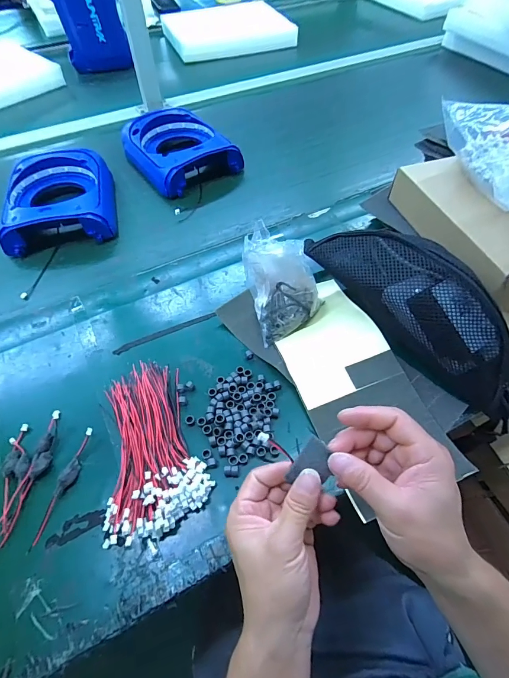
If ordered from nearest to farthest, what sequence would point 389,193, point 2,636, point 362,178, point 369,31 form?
point 2,636 → point 389,193 → point 362,178 → point 369,31

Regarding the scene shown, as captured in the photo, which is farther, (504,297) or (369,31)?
(369,31)

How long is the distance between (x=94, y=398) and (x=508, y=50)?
45.04 inches

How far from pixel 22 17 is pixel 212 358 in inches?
52.28

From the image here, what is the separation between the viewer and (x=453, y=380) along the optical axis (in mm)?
401

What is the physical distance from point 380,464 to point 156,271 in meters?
0.406

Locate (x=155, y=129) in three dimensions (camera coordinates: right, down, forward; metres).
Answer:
(-0.195, -0.411, 0.694)

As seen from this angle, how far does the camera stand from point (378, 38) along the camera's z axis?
1.259 meters

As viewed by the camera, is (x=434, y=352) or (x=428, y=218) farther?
(x=428, y=218)

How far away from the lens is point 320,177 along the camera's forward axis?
687mm

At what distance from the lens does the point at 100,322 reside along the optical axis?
48.3 cm

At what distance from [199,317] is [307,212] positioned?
0.283 m

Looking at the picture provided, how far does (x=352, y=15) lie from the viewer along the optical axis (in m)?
1.248

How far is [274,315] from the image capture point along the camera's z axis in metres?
0.434

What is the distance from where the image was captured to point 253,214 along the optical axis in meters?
0.621

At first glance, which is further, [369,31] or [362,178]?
[369,31]

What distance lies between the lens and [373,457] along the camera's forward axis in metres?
0.285

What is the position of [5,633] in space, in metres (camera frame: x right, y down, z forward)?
(-0.206, 0.243, 0.291)

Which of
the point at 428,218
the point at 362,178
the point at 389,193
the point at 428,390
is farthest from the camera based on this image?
the point at 362,178

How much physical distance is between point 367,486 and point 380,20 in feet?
5.178

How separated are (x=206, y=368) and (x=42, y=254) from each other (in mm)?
346

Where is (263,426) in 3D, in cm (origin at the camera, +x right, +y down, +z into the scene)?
(1.0, 9.4, 38.0)

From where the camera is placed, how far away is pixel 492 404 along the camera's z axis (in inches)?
14.82
